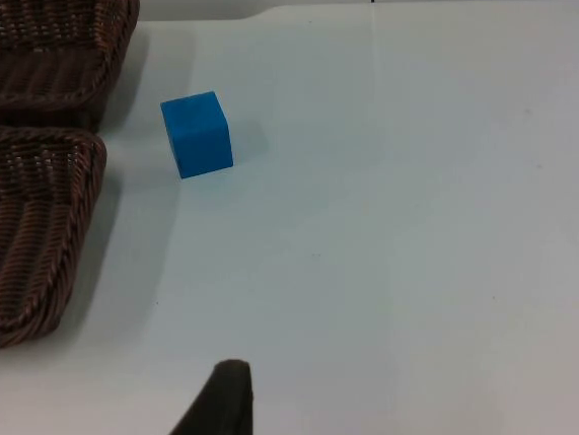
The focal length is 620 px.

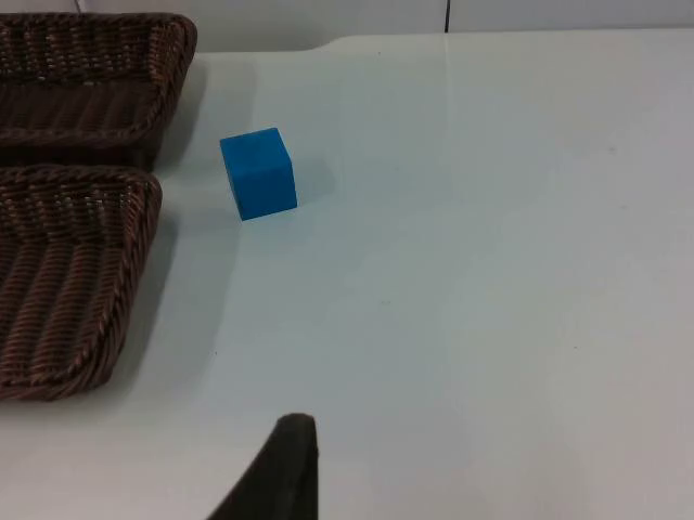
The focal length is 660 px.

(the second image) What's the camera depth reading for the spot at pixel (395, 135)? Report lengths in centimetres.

roughly 61.3 cm

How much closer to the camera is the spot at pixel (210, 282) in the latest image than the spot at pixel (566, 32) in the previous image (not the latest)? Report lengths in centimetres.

17.5 cm

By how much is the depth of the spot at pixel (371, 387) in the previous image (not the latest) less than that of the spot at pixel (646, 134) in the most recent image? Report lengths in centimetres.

19.0 cm

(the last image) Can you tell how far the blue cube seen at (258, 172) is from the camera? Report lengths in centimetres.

roughly 51.5 cm

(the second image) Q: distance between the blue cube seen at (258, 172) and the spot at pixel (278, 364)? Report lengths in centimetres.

roughly 15.6 cm

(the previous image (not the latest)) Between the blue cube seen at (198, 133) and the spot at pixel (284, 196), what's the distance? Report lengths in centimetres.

roughly 9.0 cm

